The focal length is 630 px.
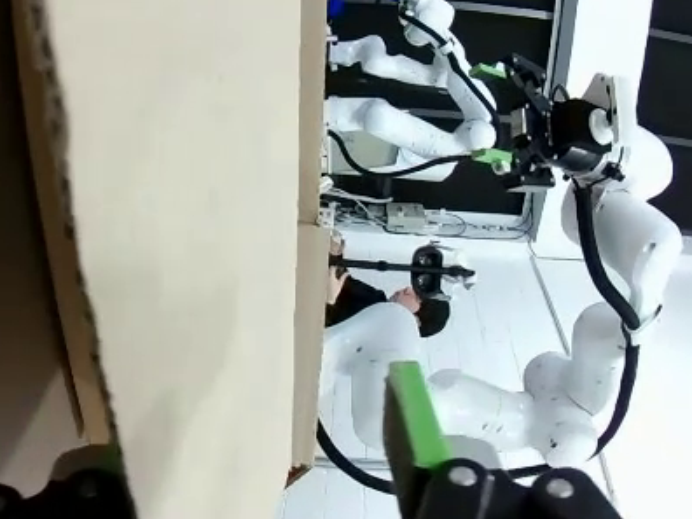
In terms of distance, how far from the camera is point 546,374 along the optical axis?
105.1cm

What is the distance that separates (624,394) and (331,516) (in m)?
2.34

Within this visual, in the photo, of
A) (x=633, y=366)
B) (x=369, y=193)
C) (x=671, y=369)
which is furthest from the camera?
(x=369, y=193)

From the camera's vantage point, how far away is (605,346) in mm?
905

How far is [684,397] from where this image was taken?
3678 mm

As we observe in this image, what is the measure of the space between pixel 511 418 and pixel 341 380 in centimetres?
29.3

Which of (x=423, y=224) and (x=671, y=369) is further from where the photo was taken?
(x=423, y=224)

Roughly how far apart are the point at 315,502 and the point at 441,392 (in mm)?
2284

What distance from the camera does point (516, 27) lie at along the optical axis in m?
4.51

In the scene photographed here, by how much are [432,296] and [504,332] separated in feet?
7.72

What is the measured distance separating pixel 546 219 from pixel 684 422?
216.4cm

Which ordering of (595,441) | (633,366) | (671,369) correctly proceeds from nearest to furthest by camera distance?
(633,366), (595,441), (671,369)

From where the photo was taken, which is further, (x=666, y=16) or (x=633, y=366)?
(x=666, y=16)

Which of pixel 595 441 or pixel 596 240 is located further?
pixel 595 441

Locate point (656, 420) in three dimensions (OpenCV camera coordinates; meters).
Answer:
(1.931, 0.998, 3.531)

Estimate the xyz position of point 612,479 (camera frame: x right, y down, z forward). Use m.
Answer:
(1.498, 1.220, 3.181)

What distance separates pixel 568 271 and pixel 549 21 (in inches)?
78.37

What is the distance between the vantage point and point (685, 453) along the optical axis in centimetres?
327.5

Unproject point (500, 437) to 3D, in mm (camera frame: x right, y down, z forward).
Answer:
(260, 294, 1006)

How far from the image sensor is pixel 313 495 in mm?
3055

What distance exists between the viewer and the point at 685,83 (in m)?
4.44

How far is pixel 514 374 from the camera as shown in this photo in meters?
3.95

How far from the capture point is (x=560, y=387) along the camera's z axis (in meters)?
1.01
